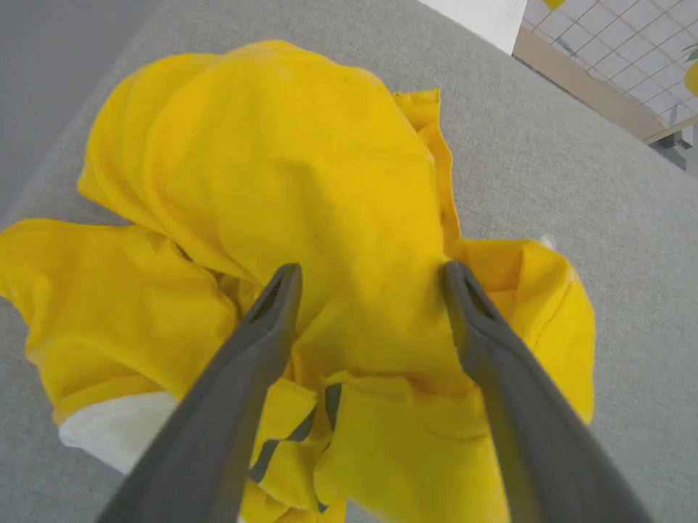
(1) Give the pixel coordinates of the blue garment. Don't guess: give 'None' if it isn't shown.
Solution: None
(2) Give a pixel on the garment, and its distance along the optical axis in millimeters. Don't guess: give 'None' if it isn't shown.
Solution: [302, 167], 115 millimetres
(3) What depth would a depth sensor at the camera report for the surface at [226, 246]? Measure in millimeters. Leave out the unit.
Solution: 131
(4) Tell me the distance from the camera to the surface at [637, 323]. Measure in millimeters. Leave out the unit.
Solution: 229
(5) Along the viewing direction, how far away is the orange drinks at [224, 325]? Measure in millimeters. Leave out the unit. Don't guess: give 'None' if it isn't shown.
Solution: None
